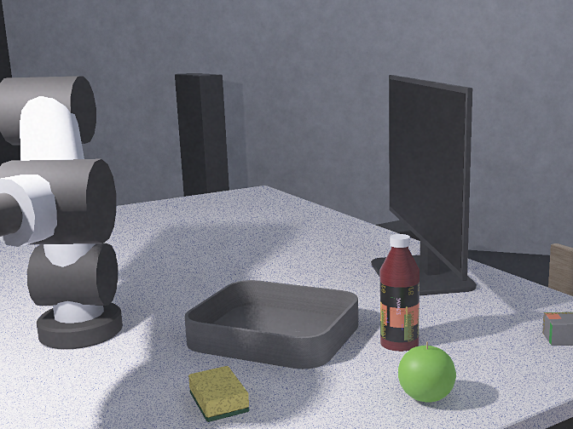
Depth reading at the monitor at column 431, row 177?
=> Roughly 49.2 in.
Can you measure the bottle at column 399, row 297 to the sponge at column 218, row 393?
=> Just about 12.3 in.
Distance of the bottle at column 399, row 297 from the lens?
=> Close to 40.4 in.
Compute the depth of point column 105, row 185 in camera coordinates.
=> Its depth is about 33.6 in.
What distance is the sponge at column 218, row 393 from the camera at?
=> 35.0 in from the camera.
